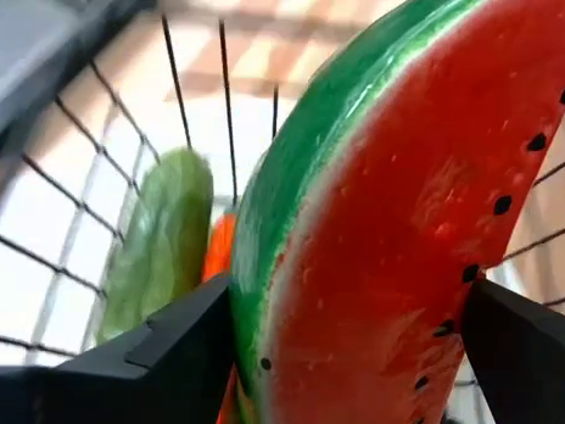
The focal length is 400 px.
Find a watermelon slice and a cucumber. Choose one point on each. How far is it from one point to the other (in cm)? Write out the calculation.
Watermelon slice: at (415, 219), depth ≈ 7.7 cm
Cucumber: at (161, 245), depth ≈ 18.8 cm
Gap in the image plane ≈ 9.5 cm
Depth gap = 18.8 − 7.7 = 11.1 cm
Total distance = √(gap in the image plane² + depth gap²) = √(9.5² + 11.1²) = 14.6 cm
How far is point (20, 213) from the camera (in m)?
0.26
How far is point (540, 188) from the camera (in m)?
0.32
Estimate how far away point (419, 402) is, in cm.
9.8
